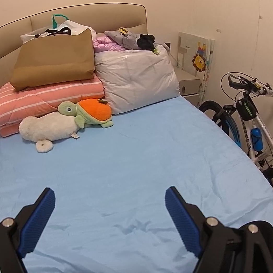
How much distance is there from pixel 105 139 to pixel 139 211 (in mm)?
347

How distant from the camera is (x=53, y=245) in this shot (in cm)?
32.7

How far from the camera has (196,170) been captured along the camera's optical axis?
57.9cm

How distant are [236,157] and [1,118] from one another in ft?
3.72

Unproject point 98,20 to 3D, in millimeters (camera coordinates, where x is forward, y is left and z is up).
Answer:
(912, 229, 841)

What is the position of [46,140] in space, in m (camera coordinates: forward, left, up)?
(0.611, 0.388, -0.011)

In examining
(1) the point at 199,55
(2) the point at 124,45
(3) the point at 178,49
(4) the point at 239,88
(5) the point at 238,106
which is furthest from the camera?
(3) the point at 178,49

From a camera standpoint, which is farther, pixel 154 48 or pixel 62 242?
pixel 154 48

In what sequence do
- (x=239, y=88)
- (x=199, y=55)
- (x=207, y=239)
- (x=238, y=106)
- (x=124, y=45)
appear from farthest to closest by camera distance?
(x=199, y=55) → (x=238, y=106) → (x=124, y=45) → (x=239, y=88) → (x=207, y=239)

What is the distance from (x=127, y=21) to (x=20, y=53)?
0.82m

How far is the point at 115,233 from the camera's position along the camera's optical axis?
0.39 metres

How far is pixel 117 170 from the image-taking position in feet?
1.83

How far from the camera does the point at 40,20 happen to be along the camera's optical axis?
740 mm

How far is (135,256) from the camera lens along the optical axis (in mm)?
341

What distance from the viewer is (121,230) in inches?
15.60

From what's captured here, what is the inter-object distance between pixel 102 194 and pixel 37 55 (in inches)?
29.12

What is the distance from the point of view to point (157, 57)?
2.617 ft

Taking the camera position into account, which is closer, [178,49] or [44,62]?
[44,62]

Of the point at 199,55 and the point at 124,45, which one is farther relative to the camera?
the point at 199,55

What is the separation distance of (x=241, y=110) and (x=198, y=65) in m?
0.74

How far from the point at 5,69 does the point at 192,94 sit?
63.87 inches

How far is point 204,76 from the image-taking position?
4.590ft

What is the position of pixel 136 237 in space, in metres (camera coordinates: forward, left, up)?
(0.383, -0.009, -0.279)
